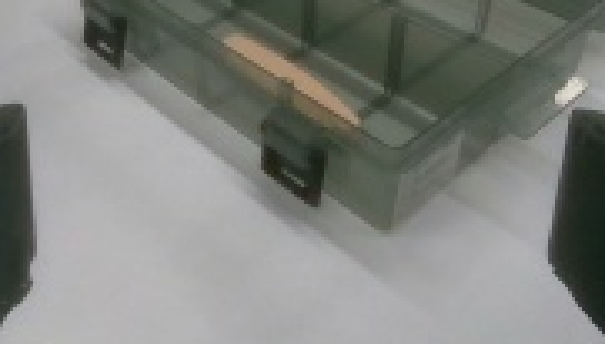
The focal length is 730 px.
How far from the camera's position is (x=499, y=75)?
25.7cm

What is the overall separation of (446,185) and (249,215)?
7.2cm

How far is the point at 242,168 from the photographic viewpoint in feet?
0.912

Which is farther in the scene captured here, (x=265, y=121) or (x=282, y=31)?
(x=282, y=31)

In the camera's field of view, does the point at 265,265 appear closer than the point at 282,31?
Yes

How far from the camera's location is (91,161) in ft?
0.914

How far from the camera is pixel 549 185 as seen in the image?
276mm

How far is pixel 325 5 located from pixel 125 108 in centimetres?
9.6

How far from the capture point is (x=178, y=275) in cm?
24.2

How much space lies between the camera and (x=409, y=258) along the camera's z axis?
25.1 cm

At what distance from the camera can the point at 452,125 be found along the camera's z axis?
24.1 centimetres

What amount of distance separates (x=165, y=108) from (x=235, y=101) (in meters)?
0.039

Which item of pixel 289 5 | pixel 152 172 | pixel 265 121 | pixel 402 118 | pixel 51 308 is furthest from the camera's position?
pixel 289 5

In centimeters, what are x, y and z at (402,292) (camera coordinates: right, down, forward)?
(3.1, 3.8, 24.1)

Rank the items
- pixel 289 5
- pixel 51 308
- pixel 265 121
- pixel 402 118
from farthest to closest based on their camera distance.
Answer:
pixel 289 5 > pixel 402 118 > pixel 265 121 > pixel 51 308

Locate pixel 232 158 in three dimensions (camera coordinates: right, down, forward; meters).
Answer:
(-0.028, -0.006, 0.282)

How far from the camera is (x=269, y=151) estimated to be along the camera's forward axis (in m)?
0.264

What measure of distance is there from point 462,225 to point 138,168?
0.120m

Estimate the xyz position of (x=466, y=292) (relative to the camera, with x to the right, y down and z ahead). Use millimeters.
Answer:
(51, 37, 242)

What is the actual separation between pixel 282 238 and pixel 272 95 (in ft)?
0.164

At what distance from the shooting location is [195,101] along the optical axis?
0.999ft
